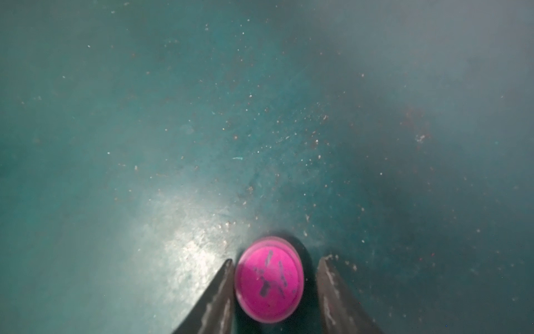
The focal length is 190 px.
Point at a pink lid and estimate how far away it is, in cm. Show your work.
Location: (269, 273)
Edge pixels: (234, 279), (304, 279)
Span in the image = 304 - 234 = 70 px
True span ≈ 3.3 cm
Depth = focal length · true span / span in the image = 190 · 3.3 / 70 = 9.0 cm
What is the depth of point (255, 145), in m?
0.117
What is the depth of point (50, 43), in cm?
14.5
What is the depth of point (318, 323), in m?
0.093
